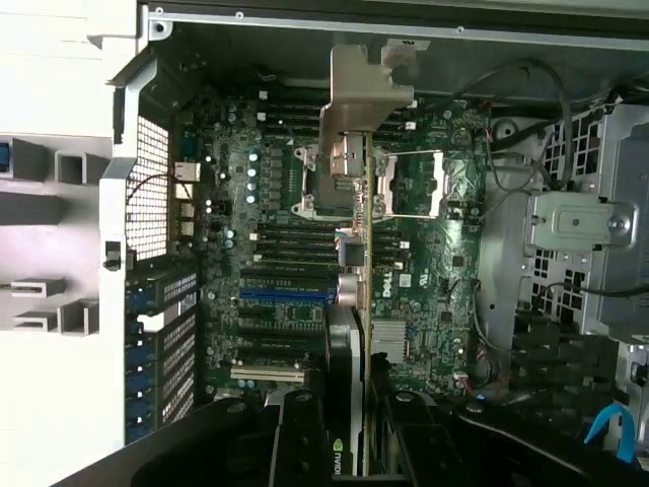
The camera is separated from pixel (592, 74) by 31.1 cm.
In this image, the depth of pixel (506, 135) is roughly 41.5 cm.
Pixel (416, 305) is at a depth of 41.2 cm.
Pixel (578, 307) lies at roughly 34.8 cm from the camera.
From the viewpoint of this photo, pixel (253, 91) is 39.3 cm away.
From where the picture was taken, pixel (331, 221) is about 40.6 cm away.
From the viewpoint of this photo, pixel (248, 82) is 38.6 cm away.
